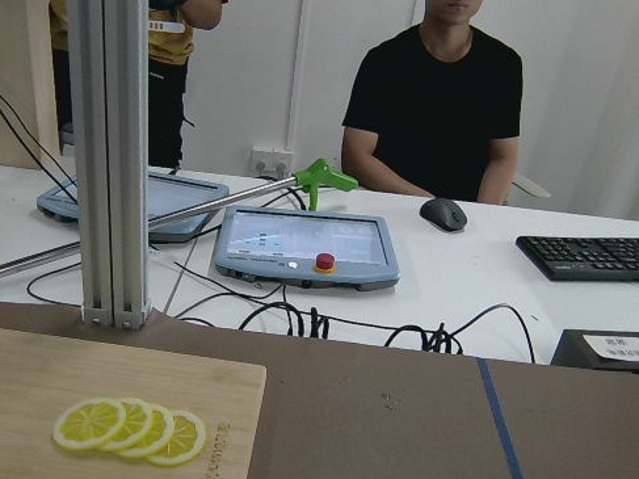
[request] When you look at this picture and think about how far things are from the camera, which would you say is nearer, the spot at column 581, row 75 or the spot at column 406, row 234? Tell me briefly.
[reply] The spot at column 406, row 234 is the nearer one.
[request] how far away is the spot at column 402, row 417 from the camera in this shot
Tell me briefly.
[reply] 58.3 centimeters from the camera.
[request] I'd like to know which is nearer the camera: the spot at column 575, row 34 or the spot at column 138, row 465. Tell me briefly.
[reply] The spot at column 138, row 465.
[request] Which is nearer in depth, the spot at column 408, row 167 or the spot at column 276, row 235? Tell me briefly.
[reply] Should be the spot at column 276, row 235.
